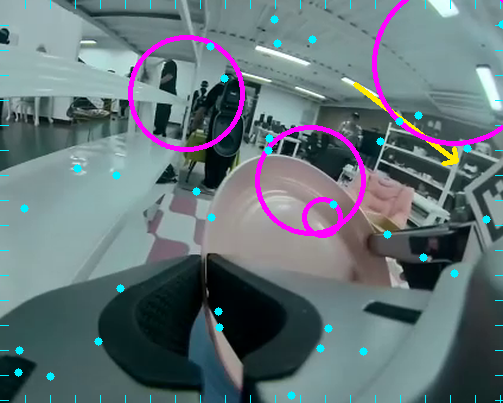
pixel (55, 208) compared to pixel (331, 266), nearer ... Pixel (331, 266).
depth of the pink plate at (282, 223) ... 19.6 centimetres.
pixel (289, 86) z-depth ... 478.3 centimetres.
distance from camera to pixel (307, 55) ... 347.9 centimetres.
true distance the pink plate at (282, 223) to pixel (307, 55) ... 493.2 centimetres.
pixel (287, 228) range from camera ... 19.7 centimetres.
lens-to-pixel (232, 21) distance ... 239.4 centimetres.
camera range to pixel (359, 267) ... 21.8 centimetres.
